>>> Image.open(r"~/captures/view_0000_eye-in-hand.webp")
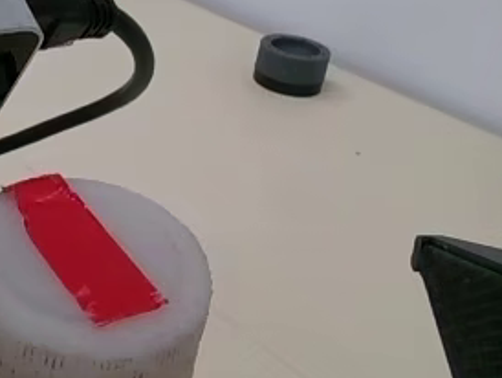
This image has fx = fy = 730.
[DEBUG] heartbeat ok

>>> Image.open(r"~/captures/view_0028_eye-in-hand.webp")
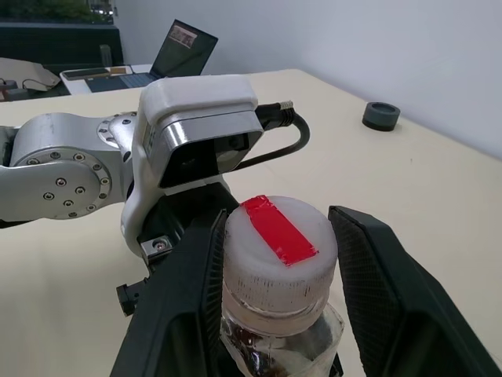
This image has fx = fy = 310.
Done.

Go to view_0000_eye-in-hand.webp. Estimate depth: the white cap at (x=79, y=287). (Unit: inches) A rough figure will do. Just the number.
4
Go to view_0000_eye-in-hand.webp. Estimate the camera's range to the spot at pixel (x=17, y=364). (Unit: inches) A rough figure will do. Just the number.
4
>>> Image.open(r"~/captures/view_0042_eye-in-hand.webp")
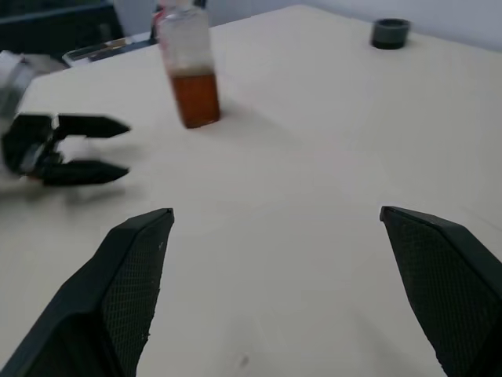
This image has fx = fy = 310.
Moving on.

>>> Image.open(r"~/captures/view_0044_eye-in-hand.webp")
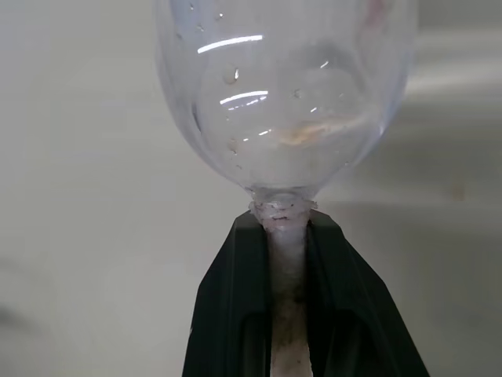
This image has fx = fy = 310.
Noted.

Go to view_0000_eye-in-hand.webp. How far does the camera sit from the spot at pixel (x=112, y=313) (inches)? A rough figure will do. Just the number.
4
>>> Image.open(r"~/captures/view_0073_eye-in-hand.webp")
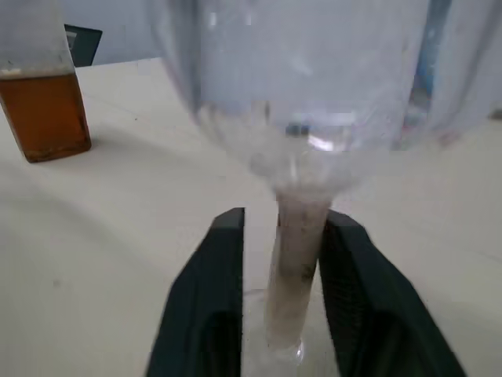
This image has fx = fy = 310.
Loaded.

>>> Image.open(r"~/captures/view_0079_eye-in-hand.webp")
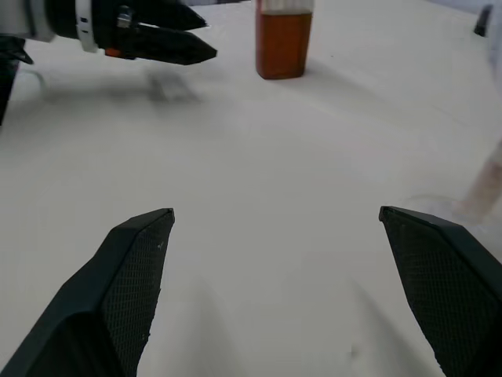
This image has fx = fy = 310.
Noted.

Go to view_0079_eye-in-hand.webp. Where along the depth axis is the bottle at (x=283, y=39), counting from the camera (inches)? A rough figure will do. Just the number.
13
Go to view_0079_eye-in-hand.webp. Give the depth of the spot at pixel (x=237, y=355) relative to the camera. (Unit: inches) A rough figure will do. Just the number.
5
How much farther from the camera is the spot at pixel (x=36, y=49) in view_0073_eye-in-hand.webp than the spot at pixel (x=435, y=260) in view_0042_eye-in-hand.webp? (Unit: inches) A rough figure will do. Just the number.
7
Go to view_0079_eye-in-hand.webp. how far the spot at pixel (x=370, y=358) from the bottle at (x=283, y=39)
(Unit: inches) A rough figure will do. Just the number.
12
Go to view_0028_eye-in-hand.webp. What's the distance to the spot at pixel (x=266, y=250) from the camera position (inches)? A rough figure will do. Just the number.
4
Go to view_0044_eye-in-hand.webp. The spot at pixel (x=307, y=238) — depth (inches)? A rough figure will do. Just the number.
3
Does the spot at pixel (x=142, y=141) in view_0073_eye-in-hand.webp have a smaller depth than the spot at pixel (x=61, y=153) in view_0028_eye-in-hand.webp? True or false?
false
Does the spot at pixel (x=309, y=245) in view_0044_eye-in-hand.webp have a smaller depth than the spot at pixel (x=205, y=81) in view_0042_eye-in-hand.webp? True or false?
true
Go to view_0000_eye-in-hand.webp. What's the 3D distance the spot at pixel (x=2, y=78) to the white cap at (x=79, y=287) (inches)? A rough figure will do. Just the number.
2
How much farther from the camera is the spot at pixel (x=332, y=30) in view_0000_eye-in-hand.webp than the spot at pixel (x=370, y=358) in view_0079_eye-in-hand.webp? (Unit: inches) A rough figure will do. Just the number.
25
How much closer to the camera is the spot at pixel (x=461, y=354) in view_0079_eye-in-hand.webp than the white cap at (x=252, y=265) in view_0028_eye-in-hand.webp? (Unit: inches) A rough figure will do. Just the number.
1
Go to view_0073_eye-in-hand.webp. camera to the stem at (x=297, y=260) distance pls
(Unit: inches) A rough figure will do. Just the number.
3
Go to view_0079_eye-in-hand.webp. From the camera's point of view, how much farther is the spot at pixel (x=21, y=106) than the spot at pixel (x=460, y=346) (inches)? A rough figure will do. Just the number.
10
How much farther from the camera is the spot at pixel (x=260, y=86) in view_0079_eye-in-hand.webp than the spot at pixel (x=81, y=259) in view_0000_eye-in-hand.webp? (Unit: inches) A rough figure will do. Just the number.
10
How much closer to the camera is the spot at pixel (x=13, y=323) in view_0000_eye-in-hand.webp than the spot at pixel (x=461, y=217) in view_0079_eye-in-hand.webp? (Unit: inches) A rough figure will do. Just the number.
4
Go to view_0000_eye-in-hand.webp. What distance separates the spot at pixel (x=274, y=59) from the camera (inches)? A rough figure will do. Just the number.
26
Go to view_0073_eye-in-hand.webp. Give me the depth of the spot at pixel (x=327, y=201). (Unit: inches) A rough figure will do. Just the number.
3
